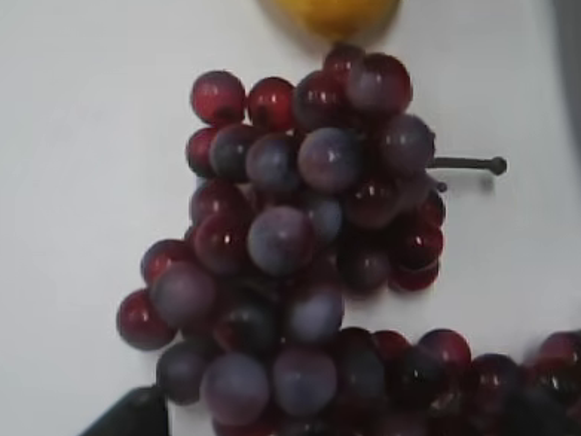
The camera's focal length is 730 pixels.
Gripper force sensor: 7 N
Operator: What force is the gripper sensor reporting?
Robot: The gripper force sensor reports 7 N.
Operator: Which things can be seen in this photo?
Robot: There are bunches of dark red and purple grapes, part of a rounded yellow-orange object, and dark gripper parts at the edges.
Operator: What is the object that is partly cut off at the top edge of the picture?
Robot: It is a rounded, shiny yellow-orange object that looks like a piece of fruit.
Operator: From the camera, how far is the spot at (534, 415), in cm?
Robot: 10.4 centimetres
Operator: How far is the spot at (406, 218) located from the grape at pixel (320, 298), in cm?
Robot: 4.4 centimetres
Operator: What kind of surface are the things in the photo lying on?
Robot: A plain white surface.
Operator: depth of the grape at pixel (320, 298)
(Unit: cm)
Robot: 18.9 centimetres
